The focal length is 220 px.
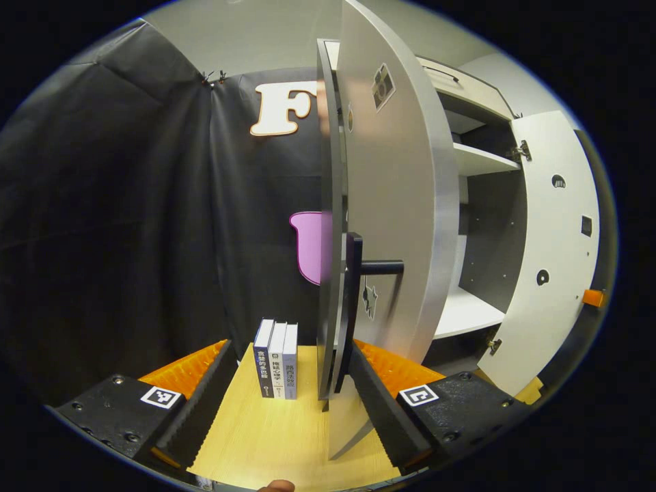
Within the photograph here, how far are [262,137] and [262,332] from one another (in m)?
0.637

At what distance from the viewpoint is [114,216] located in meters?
0.276

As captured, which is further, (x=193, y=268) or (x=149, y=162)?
(x=193, y=268)

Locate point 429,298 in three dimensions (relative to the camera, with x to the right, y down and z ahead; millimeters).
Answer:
(56, 31, 107)

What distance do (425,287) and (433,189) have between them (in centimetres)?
5.6

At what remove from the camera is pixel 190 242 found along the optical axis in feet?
1.732

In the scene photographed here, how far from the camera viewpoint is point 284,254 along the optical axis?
66.2 cm

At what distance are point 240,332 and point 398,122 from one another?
804mm

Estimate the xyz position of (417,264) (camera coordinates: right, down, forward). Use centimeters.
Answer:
(5.2, 1.2, 11.7)

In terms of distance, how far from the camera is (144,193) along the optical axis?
349 millimetres

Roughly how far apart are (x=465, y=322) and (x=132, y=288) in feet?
2.547

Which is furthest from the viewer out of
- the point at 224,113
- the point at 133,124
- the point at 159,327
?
the point at 224,113

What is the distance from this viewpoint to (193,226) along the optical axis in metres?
0.535

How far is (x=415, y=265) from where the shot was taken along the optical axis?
0.121 metres

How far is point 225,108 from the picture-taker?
0.552 m

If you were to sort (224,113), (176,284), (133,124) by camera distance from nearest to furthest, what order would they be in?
(133,124), (176,284), (224,113)

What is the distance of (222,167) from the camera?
0.590 metres

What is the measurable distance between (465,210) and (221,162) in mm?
809

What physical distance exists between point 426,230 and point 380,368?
0.087m

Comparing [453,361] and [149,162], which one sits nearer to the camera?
[149,162]

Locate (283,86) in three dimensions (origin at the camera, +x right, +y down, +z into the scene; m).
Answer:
(-0.122, -0.639, 0.562)

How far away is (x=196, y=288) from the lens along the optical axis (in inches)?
21.33
